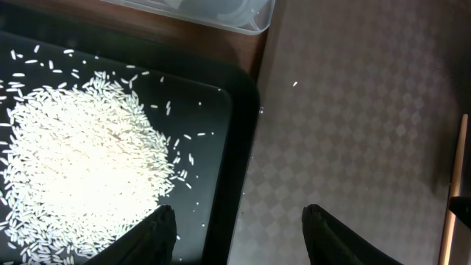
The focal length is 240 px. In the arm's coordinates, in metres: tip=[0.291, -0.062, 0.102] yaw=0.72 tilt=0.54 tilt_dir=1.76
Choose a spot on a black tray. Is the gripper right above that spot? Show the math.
Black tray: pixel (210, 82)
Where the gripper would land: (198, 172)
Gap right in the image ≈ 0.009 m
Gap up in the image ≈ 0.075 m
Image right, in the arm's axes = (cos(yaw), sin(yaw)) = (cos(0.72), sin(0.72)) = (0.752, 0.659)
Image up, in the arm's axes = (-sin(yaw), cos(yaw)) = (-0.659, 0.752)
Move = gap right * image right + gap up * image up = 0.009 * (0.752, 0.659) + 0.075 * (-0.659, 0.752) = (-0.043, 0.062) m
New position = tip + move = (0.291, -0.062) + (-0.043, 0.062) = (0.248, 0.000) m
Length of the move = sqrt((-0.043)^2 + 0.062^2) = 0.075 m
Lined up (within 0.02 m)? 0.075 >= 0.02, so no
